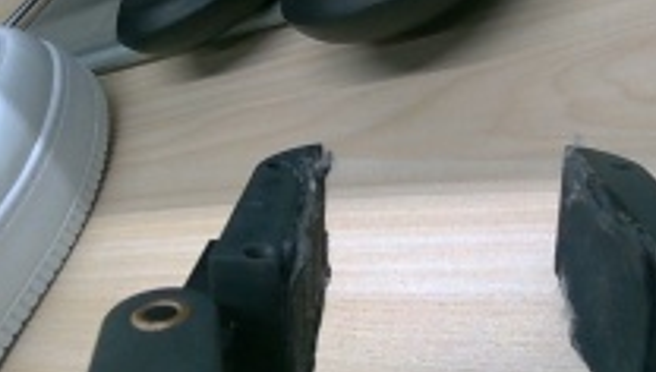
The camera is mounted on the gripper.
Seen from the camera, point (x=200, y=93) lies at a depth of 0.293 metres.
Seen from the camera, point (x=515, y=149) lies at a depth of 0.178 metres.
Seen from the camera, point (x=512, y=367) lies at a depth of 0.141 metres.
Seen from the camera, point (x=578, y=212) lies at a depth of 0.090 metres.
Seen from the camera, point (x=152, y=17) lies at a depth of 0.274 metres.
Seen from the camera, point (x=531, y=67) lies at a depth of 0.194 metres.
